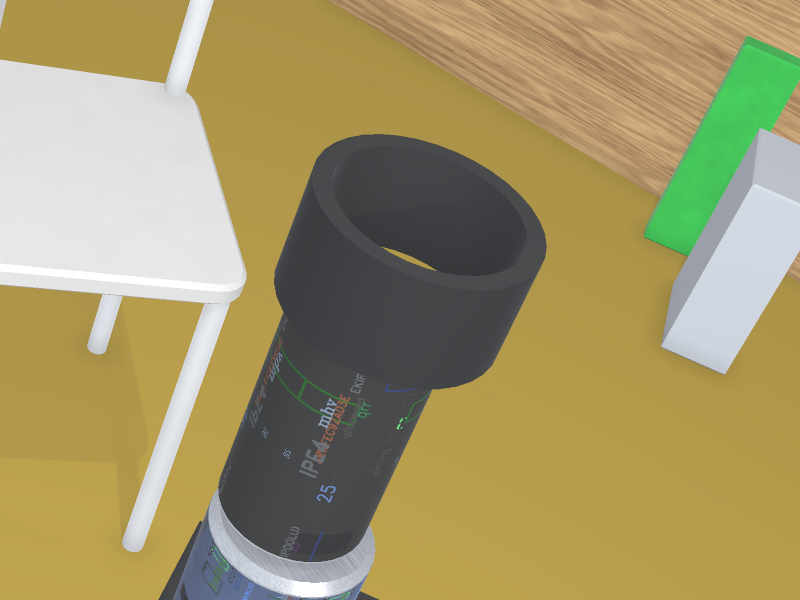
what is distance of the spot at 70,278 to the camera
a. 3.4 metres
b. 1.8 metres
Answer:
b. 1.8 metres
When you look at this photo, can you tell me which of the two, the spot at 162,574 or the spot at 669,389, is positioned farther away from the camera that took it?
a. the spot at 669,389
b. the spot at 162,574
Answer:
a. the spot at 669,389
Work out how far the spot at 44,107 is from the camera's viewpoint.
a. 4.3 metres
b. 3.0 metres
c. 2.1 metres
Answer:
c. 2.1 metres
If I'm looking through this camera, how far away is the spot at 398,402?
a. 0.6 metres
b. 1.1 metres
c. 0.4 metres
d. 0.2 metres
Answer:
a. 0.6 metres
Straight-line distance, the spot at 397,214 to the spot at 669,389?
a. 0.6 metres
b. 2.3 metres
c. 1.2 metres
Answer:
b. 2.3 metres
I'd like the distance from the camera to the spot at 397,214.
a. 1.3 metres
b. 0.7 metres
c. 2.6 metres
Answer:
b. 0.7 metres
